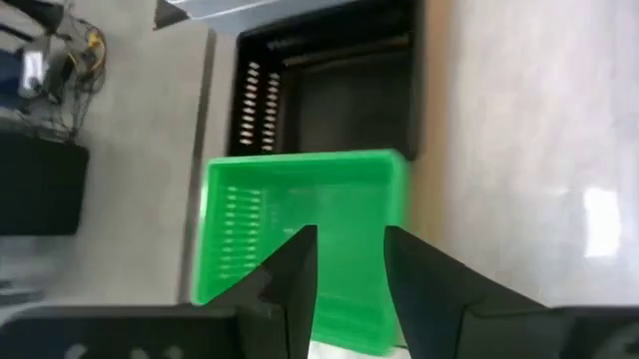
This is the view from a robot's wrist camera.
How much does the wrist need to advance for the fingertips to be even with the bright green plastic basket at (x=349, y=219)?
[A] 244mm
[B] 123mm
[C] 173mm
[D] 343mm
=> C
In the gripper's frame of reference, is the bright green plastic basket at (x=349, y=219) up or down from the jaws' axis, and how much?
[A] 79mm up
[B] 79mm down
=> B
